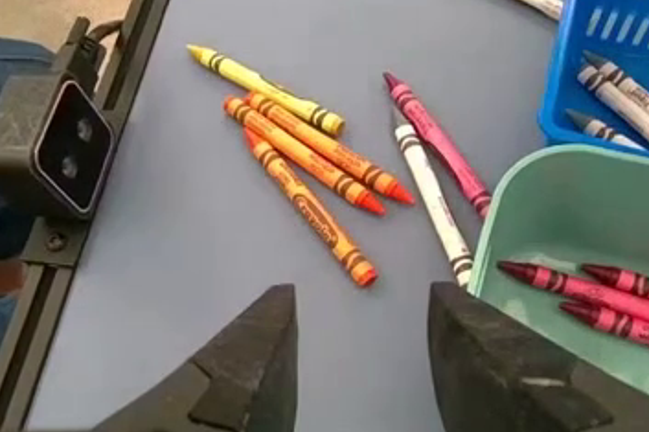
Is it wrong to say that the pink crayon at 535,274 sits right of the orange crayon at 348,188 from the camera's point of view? No
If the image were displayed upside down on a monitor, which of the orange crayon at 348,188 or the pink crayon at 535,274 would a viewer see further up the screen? The pink crayon
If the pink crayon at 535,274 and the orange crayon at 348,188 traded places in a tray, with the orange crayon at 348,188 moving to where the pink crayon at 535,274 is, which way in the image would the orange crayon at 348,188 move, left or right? Right
